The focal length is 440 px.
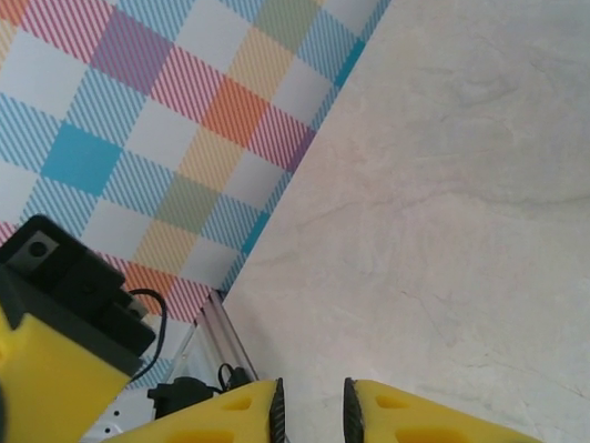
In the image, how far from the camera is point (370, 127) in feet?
2.018

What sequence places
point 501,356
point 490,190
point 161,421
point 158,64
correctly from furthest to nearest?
point 158,64, point 490,190, point 501,356, point 161,421

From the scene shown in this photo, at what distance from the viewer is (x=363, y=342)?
47.5cm

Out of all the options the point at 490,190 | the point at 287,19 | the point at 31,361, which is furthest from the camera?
the point at 287,19

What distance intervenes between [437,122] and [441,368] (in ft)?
0.919

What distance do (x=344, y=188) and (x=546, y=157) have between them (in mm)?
276

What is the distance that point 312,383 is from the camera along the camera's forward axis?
1.689 feet

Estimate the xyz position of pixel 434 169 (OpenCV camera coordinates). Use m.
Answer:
(0.156, -0.058, 0.487)

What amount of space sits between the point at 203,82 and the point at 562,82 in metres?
0.495

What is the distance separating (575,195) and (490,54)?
0.692 feet

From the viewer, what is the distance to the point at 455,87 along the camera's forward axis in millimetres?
509

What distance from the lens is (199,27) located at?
0.660 metres

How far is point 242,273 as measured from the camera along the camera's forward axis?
2.490 ft

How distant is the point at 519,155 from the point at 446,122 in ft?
0.372

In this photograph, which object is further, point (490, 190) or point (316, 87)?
point (316, 87)

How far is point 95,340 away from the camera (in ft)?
0.439

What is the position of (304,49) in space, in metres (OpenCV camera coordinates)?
(0.016, -0.287, 0.736)

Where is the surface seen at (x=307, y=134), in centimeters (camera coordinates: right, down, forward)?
(2.4, -15.6, 79.5)

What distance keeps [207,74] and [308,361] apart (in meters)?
0.456

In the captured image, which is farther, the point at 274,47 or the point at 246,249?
the point at 246,249

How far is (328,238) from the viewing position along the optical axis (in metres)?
0.596

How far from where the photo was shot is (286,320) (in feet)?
1.984

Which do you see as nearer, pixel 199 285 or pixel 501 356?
pixel 501 356
